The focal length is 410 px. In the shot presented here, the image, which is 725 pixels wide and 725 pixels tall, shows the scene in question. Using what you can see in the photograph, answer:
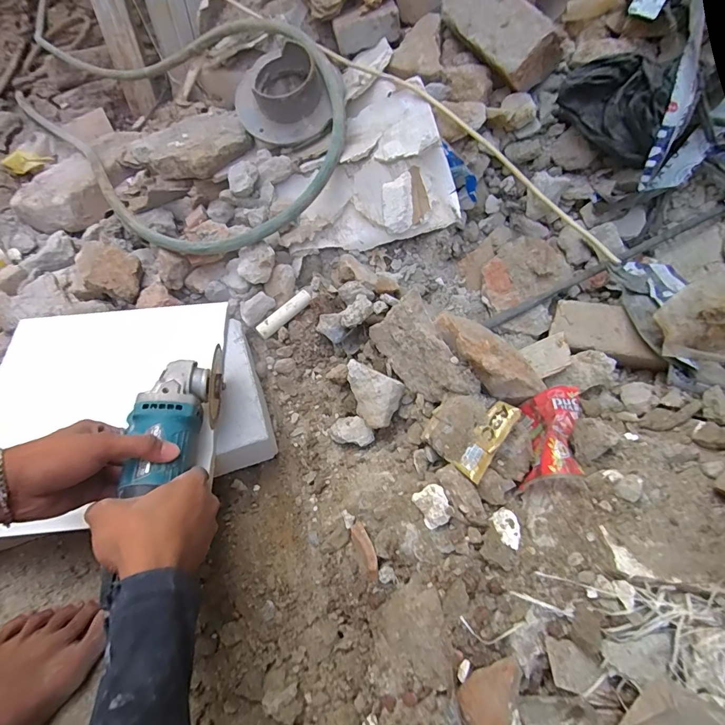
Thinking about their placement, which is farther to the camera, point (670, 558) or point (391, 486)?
point (391, 486)

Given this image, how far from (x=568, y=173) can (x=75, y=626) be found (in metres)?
0.863

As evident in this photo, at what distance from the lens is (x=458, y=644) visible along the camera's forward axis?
14.51 inches

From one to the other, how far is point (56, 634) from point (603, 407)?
662mm

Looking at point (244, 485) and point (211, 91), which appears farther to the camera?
point (211, 91)

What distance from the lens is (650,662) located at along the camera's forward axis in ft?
1.033

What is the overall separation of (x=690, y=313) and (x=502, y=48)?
42.7cm

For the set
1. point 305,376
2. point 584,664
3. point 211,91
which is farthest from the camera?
point 211,91

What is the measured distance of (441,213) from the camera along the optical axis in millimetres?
585

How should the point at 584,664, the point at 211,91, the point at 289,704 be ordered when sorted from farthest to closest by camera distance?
1. the point at 211,91
2. the point at 289,704
3. the point at 584,664

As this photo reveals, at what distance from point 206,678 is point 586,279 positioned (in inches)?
26.49

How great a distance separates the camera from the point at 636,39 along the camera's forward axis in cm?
55.7

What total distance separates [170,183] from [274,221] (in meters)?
0.238

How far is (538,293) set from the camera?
0.573 meters

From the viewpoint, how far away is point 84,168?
788mm

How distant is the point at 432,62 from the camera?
61.1cm

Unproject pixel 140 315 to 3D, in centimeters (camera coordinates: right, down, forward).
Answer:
(-32.4, -6.9, 59.6)

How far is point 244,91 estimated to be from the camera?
0.666 meters

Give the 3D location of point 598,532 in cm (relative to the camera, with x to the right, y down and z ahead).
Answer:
(21.2, 15.2, 36.6)

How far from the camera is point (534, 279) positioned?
580 millimetres

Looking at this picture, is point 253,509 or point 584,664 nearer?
point 584,664

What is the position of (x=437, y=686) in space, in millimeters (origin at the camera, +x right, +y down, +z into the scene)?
(69, 300, 378)

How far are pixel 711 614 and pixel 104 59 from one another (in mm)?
1588
